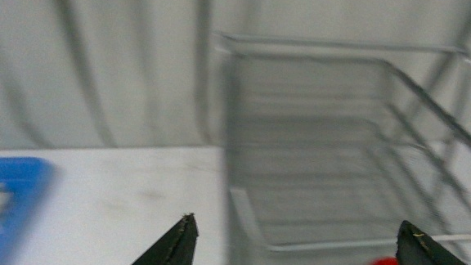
how much distance between gripper fingers and the rack seen at (343, 195)
Give it in cm.
I'd put it at 42.7 centimeters.
